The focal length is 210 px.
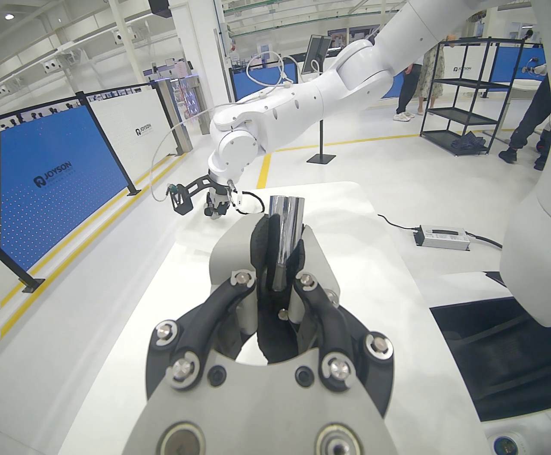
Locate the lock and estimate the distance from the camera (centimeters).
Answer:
[284, 233], 10.4 centimeters

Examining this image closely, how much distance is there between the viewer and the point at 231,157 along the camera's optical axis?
1.278ft

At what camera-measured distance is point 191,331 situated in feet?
0.22

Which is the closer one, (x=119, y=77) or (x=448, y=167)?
(x=448, y=167)

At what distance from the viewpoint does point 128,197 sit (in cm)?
259.4

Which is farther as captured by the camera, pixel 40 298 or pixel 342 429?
pixel 40 298

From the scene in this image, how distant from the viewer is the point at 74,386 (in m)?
0.88

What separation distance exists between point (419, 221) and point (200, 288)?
162.9 centimetres

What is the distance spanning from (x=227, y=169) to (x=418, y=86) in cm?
474.5

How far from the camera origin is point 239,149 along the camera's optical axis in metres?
0.38

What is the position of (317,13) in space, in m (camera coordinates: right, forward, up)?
(1.152, 4.129, 4.703)

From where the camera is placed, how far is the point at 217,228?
24.18 inches

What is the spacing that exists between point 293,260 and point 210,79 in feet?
18.08

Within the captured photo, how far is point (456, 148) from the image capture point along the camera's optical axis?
84.02 inches

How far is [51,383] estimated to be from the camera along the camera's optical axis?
902 mm

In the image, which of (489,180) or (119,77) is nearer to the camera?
(489,180)

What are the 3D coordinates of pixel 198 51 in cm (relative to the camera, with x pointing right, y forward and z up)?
(-133.0, 401.7, 368.3)

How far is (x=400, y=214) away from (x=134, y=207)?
2678 millimetres
